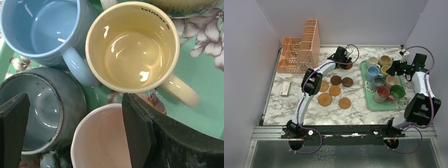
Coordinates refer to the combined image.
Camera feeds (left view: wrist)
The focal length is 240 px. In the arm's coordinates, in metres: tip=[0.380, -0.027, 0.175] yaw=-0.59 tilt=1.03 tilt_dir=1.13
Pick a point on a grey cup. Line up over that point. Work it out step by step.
Grey cup: at (38, 104)
Going straight down, the gripper lands at: (108, 98)
Error right in the picture ≈ -0.092 m
Error up in the picture ≈ -0.006 m
Picture right, in the arm's axes = (cos(yaw), sin(yaw)) = (cos(-0.59), sin(-0.59)) = (0.831, -0.556)
Picture up, in the arm's axes = (-sin(yaw), cos(yaw)) = (0.556, 0.831)
Move = error right × picture right + error up × picture up = -0.092 × (0.831, -0.556) + (-0.006) × (0.556, 0.831) = (-0.080, 0.046) m
Goal = tip + move = (0.380, -0.027) + (-0.080, 0.046) = (0.300, 0.019) m
Distance to move = √((-0.080)² + 0.046²) = 0.092 m
Lined up before moving (within 0.02 m)? 0.092 ≥ 0.02, so no
